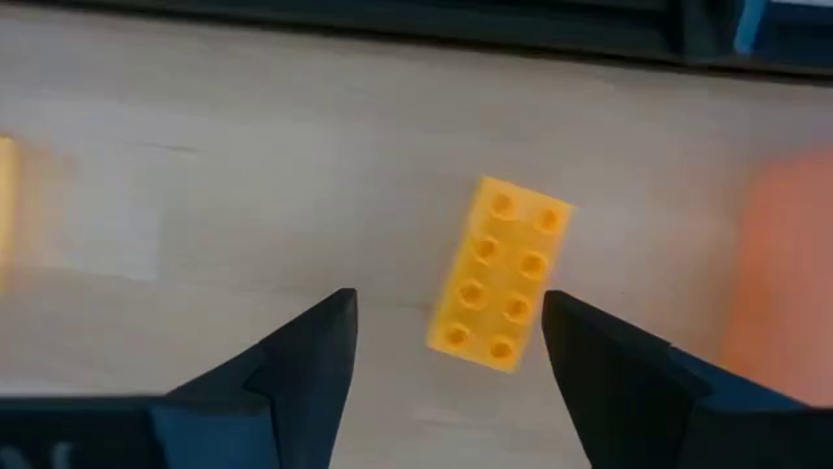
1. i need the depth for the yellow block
0.148 metres.
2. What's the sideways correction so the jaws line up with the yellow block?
Right 0.020 metres.
